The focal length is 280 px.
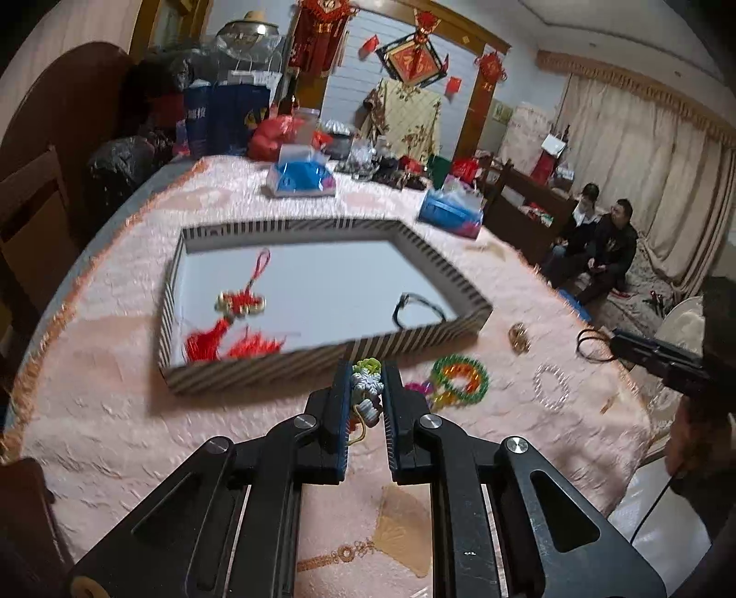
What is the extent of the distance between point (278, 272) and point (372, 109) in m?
2.81

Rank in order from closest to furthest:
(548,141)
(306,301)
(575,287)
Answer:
(306,301)
(575,287)
(548,141)

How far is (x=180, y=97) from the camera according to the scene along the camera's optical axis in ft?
2.46

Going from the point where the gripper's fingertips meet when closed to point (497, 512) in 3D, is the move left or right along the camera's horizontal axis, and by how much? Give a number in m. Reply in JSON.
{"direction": "right", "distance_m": 0.035}

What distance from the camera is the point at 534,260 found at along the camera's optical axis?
0.89 meters

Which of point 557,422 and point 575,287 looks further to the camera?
point 575,287

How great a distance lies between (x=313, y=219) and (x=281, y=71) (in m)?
1.82

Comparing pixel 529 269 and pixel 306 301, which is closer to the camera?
pixel 306 301

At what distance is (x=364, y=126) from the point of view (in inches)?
100.90

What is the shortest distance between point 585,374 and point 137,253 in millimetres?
649

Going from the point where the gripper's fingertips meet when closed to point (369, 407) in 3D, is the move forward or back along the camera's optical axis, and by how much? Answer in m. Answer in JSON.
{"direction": "back", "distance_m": 0.026}

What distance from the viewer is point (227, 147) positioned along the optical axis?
2.383 feet

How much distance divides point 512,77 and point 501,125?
785 millimetres

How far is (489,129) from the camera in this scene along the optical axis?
3.05 metres

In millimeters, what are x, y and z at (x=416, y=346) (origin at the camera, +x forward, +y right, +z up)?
(273, 52, -44)

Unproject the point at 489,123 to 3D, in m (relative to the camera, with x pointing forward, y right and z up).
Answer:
(2.989, 1.680, 2.376)

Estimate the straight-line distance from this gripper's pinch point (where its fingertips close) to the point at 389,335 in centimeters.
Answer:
10.8

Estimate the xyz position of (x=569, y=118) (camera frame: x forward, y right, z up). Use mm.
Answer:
(2320, 2626, 2327)

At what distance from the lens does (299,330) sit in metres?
0.26

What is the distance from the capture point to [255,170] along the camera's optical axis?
2.117 ft

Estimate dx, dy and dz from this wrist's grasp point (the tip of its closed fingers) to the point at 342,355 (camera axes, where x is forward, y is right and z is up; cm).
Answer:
(9.7, -1.7, -0.9)

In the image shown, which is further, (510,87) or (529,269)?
(510,87)

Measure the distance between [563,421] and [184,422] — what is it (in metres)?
0.36

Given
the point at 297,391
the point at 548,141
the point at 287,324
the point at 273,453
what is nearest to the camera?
the point at 273,453

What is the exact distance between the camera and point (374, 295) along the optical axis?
33.4 cm

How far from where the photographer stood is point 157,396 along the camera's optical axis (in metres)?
0.17

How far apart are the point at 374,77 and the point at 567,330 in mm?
3011
